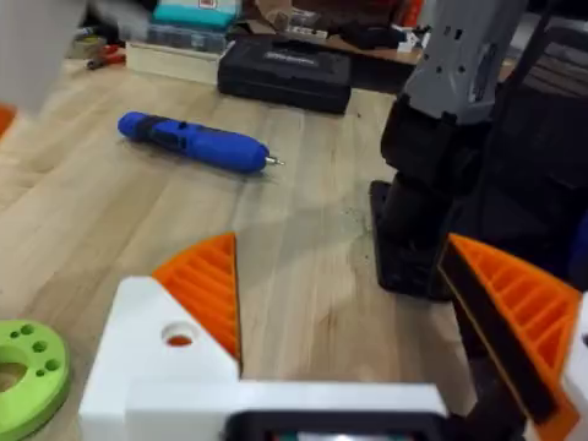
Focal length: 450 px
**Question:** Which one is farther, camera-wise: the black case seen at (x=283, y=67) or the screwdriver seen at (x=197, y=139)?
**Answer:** The black case, it's more distant.

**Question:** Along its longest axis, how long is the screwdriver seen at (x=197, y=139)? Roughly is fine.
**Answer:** Estimated 217 mm.

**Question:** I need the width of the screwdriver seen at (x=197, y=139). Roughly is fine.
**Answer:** Approximately 46 mm.

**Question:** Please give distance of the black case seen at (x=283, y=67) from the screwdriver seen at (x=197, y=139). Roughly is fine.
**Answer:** My estimate is 308 mm.

